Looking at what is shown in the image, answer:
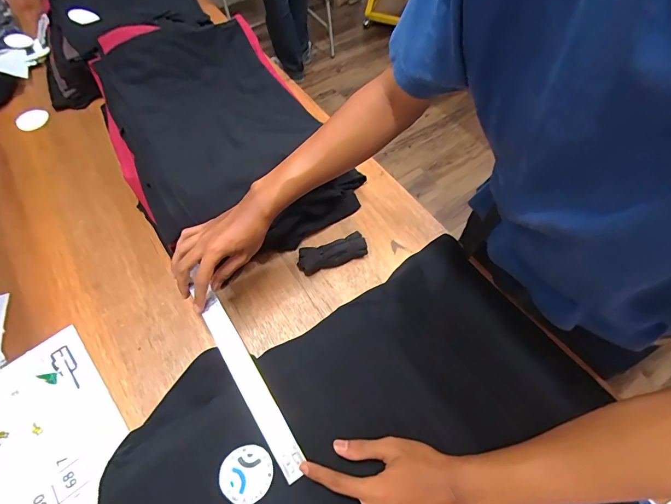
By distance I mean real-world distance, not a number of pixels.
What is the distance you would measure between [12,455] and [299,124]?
68.7 centimetres

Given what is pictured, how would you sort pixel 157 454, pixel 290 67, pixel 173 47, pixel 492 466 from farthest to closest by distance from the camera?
pixel 290 67 > pixel 173 47 > pixel 157 454 > pixel 492 466

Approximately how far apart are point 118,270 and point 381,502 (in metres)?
0.559

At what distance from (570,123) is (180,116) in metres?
0.670

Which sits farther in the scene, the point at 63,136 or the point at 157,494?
the point at 63,136

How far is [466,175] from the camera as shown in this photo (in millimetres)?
1823

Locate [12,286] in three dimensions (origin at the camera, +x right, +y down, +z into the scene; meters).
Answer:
(-0.561, 0.060, 0.611)

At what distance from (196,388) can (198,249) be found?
20.6 cm

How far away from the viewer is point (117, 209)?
690 mm

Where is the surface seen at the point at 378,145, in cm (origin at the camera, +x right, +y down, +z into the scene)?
(6.0, -14.8, 49.1)

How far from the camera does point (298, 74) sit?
85.59 inches

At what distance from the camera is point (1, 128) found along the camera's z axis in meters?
0.758

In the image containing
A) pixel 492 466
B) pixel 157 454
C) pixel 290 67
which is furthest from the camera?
pixel 290 67

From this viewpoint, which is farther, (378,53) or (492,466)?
(378,53)

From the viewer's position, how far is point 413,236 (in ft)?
2.300

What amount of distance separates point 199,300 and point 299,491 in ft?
0.867

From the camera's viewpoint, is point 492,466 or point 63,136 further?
point 63,136

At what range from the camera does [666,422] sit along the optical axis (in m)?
0.292

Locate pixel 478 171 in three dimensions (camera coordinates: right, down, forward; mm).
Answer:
(734, -417, 1831)

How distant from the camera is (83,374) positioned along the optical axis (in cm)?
54.1

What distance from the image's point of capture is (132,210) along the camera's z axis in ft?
2.253

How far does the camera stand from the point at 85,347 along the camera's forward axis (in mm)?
566

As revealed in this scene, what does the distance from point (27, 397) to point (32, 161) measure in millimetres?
487
